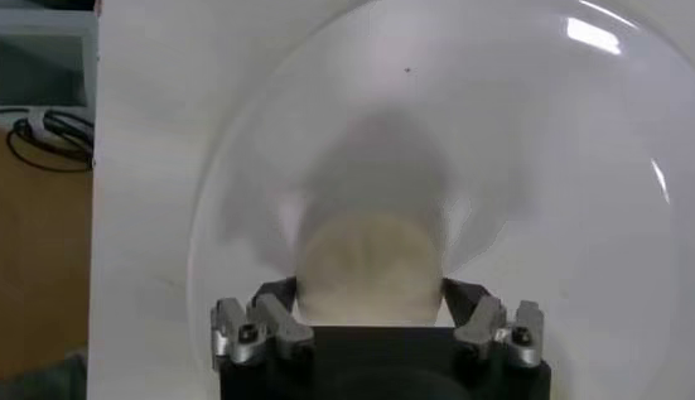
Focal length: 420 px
Estimate depth: the spot at (x=246, y=364).
14.2 centimetres
Depth estimate for the plate seen at (x=549, y=145), please.
24.3 centimetres
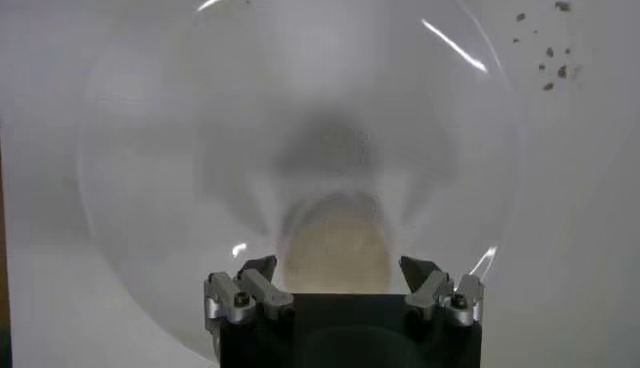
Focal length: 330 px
Estimate depth: the baozi seen at (x=335, y=245).
26.2 centimetres
Depth estimate for the spot at (x=550, y=351), please.
29.0 centimetres
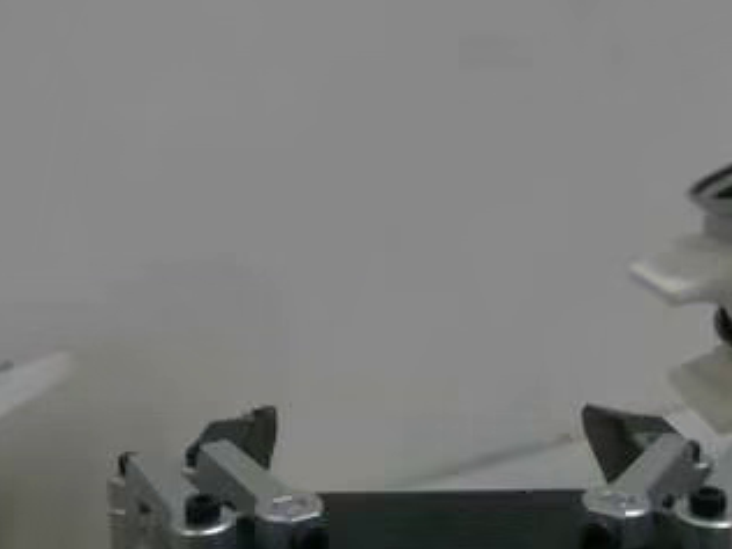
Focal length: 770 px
Estimate depth: the spot at (x=195, y=304).
70.9 centimetres
Depth estimate for the spot at (x=547, y=202), please.
66.5 centimetres
